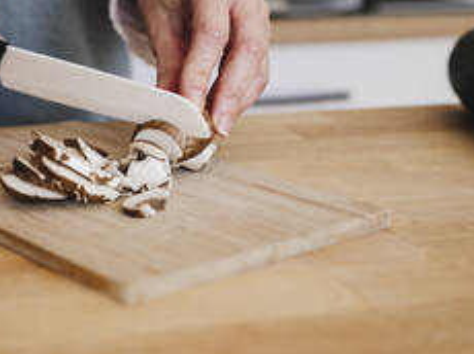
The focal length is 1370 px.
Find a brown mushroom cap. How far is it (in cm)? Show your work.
Pixel: (178, 136)
Edges: (139, 126), (205, 147)
Apparent span = sqrt((205 - 139)^2 + (147 - 126)^2) = 69 px
Physical span: about 4.6 cm
Depth = focal length * physical span / apparent span = 1370 * 4.6 / 69 = 91.3 cm
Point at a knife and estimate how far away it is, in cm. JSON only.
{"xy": [83, 87], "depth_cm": 93.7}
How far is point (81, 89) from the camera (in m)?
0.940
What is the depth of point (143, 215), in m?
0.839
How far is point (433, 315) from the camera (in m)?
0.720
